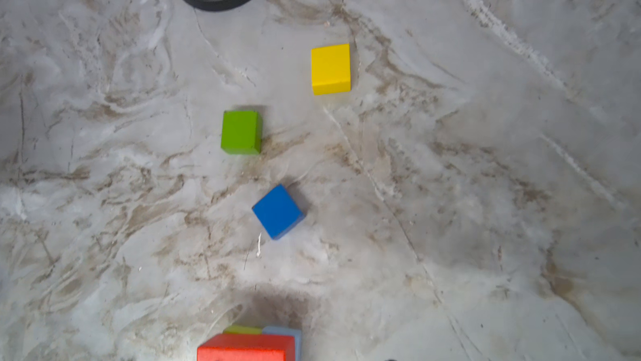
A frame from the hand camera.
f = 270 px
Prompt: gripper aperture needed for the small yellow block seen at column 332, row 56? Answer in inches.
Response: 1.2 in

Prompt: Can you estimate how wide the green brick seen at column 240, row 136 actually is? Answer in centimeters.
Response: 3.3 cm

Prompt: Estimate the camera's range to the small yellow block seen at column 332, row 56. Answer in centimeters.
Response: 21.1 cm

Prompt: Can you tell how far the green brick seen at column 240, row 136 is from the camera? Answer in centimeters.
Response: 21.9 cm

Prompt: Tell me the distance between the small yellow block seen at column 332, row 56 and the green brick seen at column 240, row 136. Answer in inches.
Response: 3.6 in

